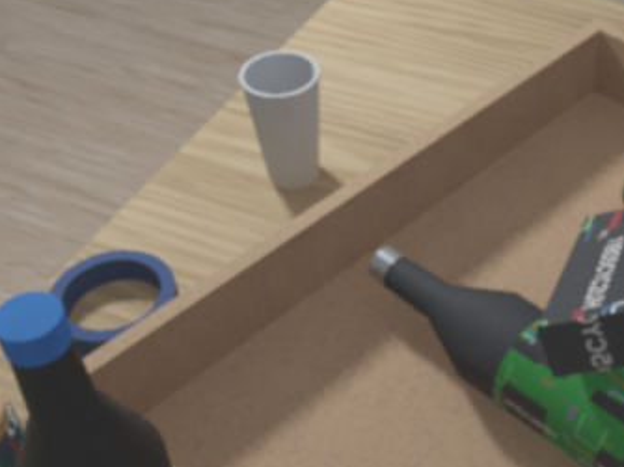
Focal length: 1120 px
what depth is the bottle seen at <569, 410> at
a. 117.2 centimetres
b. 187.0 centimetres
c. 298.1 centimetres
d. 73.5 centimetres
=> d
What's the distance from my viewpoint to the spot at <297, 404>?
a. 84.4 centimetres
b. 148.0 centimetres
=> a
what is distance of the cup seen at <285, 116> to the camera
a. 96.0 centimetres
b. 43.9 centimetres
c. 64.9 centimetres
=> a
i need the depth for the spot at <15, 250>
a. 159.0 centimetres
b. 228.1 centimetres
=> b
